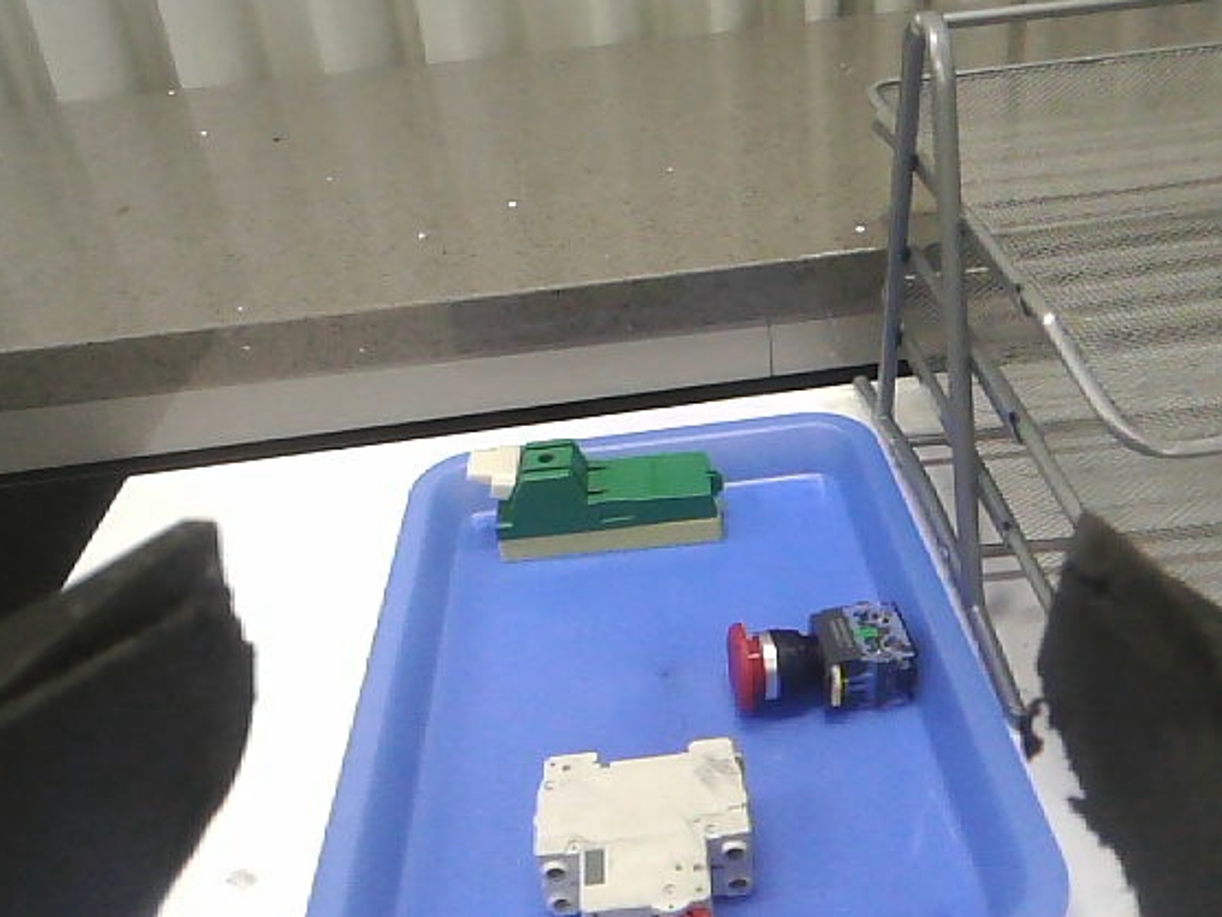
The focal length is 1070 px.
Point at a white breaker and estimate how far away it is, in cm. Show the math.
Pixel: (635, 834)
Opposite edges: (537, 856), (750, 830)
Size in pixels = sqrt((750 - 537)^2 + (856 - 830)^2) = 215 px
Real size ≈ 7.5 cm
Distance from the camera = focal length * real size / size in pixels = 1070 * 7.5 / 215 = 37.3 cm
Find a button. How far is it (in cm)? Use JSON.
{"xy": [819, 663], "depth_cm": 45.7}
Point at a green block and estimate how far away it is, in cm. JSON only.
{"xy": [608, 499], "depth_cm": 56.1}
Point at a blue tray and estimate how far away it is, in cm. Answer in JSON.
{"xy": [431, 654], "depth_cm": 51.1}
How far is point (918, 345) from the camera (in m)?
0.577
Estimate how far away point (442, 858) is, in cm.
41.8
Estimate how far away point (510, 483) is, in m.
0.556
